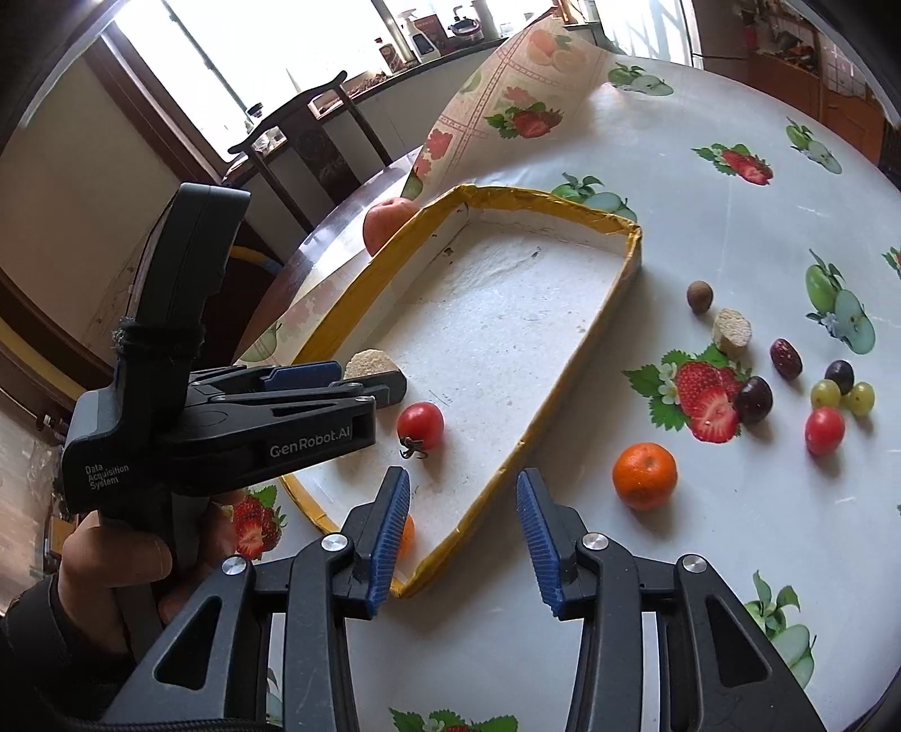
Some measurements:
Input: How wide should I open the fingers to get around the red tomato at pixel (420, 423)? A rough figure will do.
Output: 29 mm
